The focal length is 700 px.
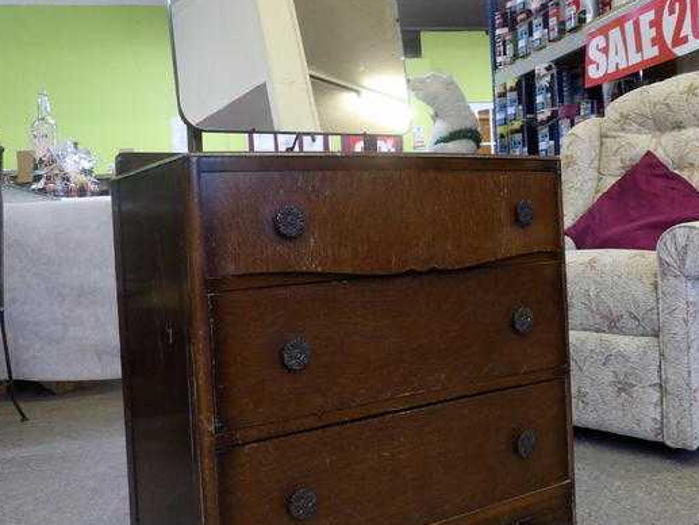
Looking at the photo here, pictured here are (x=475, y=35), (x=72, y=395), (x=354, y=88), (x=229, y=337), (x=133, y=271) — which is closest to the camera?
(x=229, y=337)

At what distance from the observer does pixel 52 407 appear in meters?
2.78

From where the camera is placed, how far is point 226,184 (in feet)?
3.25

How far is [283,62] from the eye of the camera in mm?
1312

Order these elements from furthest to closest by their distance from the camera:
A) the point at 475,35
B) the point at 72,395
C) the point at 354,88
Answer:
the point at 475,35, the point at 72,395, the point at 354,88

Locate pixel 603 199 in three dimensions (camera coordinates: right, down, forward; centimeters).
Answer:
(80, -20, 219)

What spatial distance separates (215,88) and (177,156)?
32 centimetres

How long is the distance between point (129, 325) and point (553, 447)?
0.83m

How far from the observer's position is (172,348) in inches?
42.2

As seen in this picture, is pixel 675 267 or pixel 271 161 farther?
pixel 675 267

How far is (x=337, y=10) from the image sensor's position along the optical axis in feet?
4.68

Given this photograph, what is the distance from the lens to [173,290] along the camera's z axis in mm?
1043

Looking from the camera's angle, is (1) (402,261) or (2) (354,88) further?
(2) (354,88)

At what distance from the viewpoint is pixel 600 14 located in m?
3.02

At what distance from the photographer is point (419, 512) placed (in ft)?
3.86

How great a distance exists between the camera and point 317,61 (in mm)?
1376

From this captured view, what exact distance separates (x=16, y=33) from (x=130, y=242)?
7050mm

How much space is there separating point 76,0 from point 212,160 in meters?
7.31

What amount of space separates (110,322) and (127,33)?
17.7 ft

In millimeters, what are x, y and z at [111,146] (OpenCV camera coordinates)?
(-2478, -1206, 7341)

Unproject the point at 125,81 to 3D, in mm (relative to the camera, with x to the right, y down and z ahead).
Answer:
(-2342, -1886, 7343)

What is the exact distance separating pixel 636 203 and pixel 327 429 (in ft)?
4.65

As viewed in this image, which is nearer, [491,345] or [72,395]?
[491,345]
